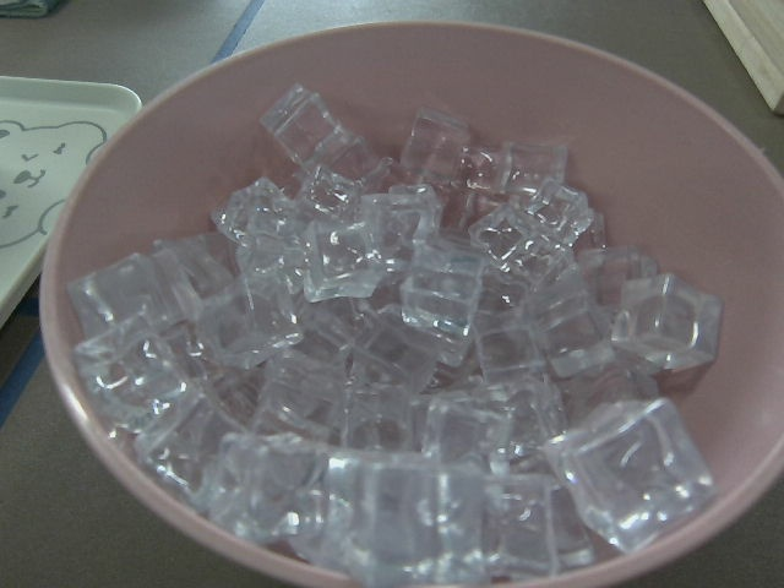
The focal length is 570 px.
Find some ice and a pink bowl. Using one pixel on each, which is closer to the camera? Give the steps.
Ice: pixel (635, 474), depth ≈ 11.9 cm
Pink bowl: pixel (681, 186), depth ≈ 19.4 cm
Depths: 11.9 < 19.4
Answer: ice
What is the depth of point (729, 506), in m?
0.11
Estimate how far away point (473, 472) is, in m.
0.11
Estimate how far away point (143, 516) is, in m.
0.20
